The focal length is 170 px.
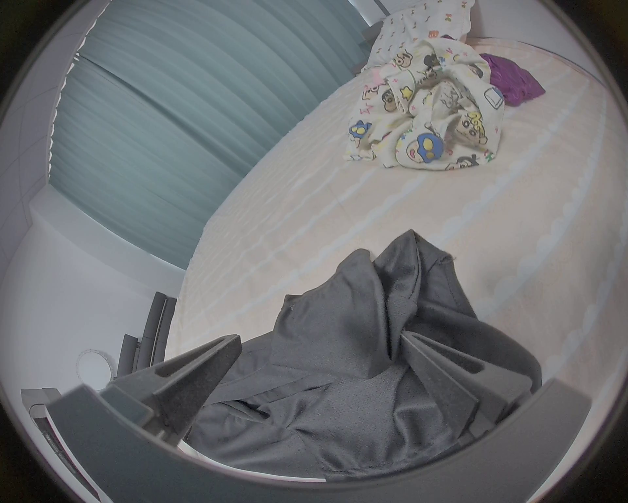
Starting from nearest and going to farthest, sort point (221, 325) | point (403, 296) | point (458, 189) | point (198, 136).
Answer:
point (403, 296), point (458, 189), point (221, 325), point (198, 136)

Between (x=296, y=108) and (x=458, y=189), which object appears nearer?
(x=458, y=189)

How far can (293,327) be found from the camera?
0.17 meters

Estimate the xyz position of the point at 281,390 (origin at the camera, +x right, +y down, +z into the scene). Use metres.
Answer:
(-0.036, 0.155, 0.157)

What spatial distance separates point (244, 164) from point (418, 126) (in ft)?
4.86

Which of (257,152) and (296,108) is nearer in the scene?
(296,108)

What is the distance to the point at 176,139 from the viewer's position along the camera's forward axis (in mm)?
990

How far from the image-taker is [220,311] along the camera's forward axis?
368 millimetres

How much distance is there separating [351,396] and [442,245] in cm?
15.8

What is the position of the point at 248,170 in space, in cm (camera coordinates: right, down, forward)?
(-57.0, -71.5, 134.5)

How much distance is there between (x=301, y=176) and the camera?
40.5 cm

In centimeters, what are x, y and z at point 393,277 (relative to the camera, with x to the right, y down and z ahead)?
(7.1, 2.3, 14.0)

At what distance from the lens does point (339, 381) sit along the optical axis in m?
0.13

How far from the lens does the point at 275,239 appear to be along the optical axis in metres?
0.34

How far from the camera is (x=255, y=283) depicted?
0.32 metres

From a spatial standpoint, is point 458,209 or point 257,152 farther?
point 257,152

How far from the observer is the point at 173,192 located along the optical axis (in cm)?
130.7

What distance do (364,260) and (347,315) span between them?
0.176ft

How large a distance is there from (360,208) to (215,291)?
0.45 m

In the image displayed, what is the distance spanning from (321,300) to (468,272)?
138 millimetres

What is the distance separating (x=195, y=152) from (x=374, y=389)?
1728 mm

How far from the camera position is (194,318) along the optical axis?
48.7 cm

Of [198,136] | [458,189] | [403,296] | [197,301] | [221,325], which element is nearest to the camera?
[403,296]
